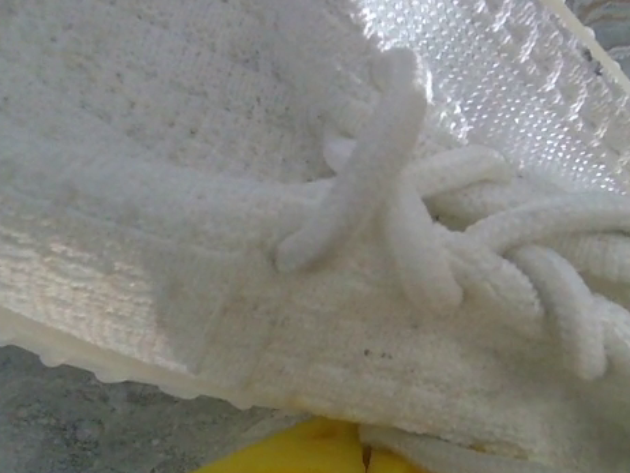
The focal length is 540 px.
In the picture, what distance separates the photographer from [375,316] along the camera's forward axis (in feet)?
0.208

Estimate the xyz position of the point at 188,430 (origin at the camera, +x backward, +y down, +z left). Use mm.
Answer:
(-102, 36, 24)

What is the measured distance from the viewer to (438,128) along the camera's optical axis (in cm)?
6.7

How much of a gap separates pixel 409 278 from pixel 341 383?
0.052 feet

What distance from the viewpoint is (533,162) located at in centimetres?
7.1

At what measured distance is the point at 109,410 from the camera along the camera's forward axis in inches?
3.86

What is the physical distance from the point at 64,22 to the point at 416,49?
1.66 inches

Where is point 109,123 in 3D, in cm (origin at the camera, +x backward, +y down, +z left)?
(-6.3, -1.3, 2.3)

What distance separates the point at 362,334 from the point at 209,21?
0.042m

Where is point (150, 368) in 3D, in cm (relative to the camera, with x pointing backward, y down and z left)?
(-6.4, 1.6, 1.9)

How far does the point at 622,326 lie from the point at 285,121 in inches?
1.85

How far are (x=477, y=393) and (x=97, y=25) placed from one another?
64mm

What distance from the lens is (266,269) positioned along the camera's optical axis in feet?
0.200

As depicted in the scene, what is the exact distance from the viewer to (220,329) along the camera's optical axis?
0.207 ft

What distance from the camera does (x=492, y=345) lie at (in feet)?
0.211

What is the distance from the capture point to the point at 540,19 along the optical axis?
0.071 meters

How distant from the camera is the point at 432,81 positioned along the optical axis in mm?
68
